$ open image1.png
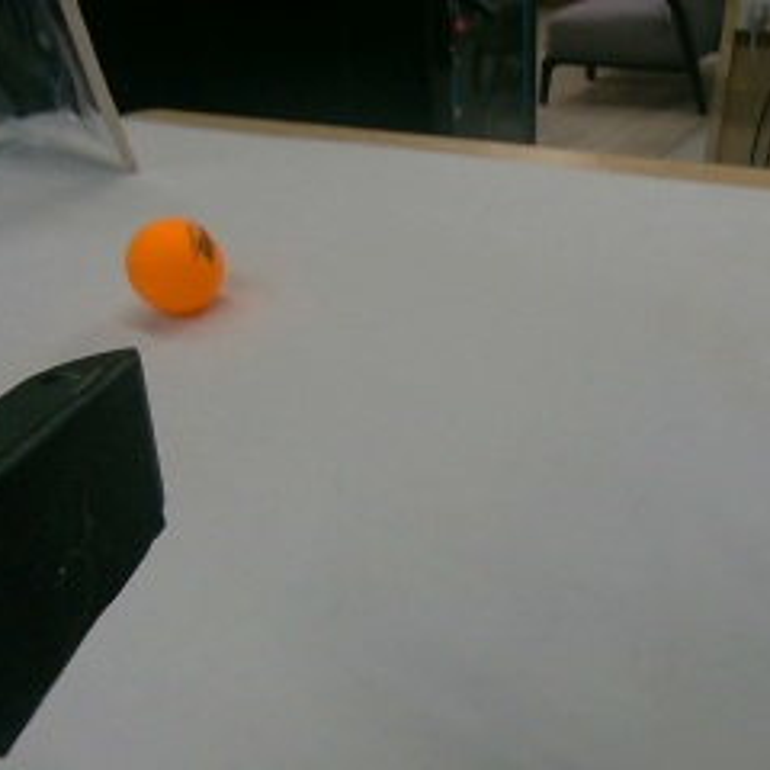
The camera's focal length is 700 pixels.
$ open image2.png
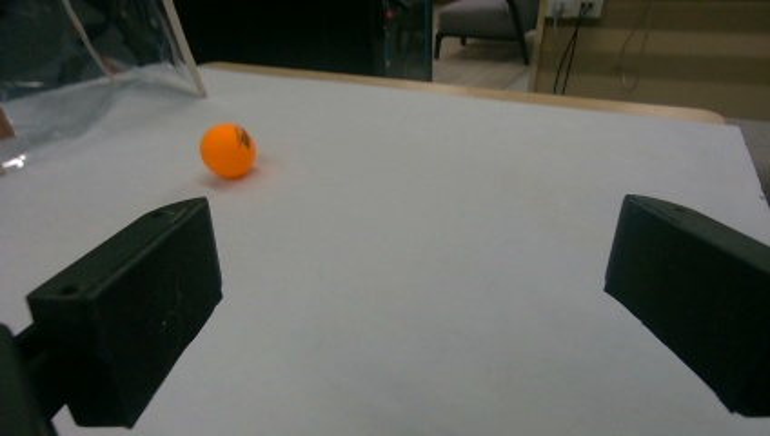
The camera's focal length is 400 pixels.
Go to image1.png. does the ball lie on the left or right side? Left.
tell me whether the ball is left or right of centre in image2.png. Left.
